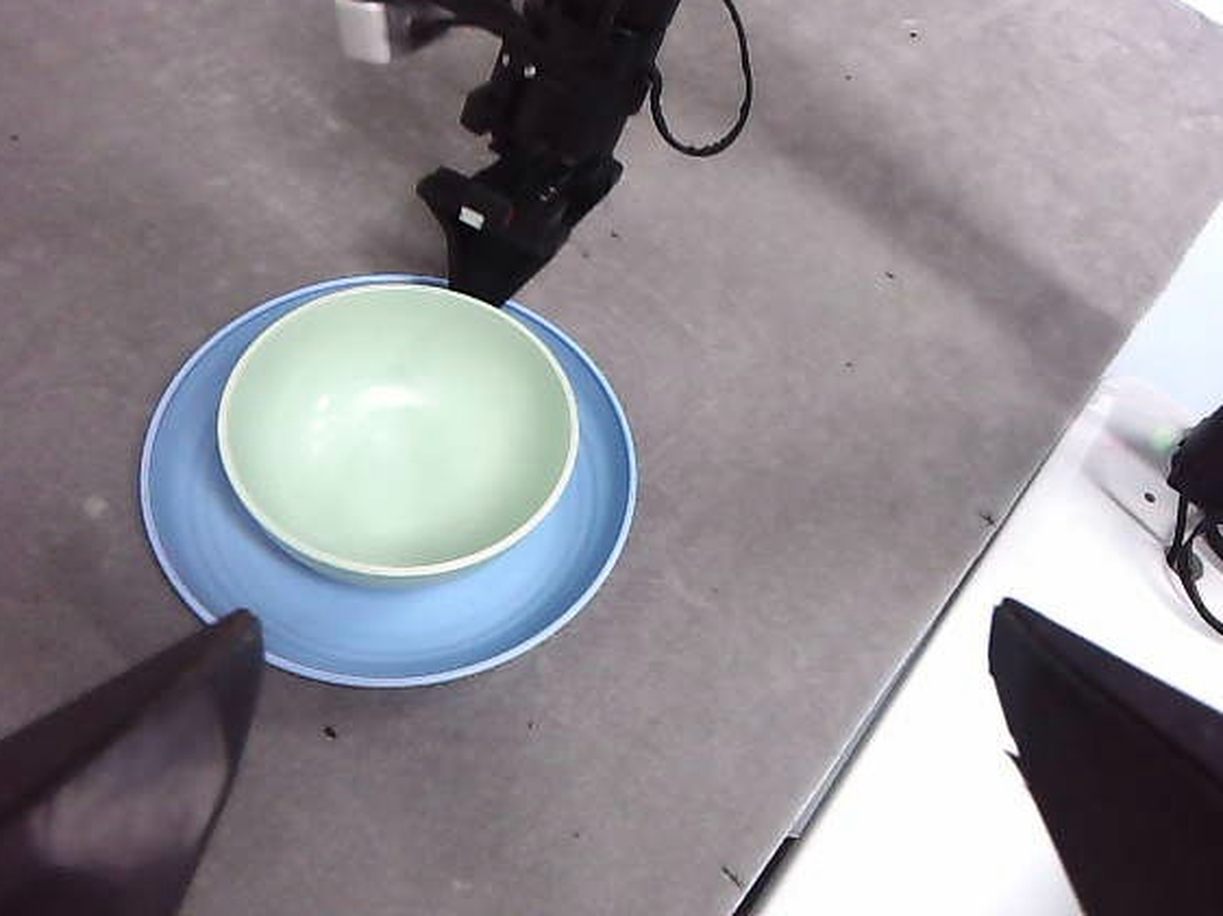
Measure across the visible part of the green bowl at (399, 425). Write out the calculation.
Actual size ≈ 14.3 cm
Edges: (221, 451), (576, 412)
Size in pixels = √((576 − 221)² + (451 − 412)²) = 357 px
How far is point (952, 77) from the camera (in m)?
0.72
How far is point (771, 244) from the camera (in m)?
0.58
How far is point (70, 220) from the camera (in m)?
0.48
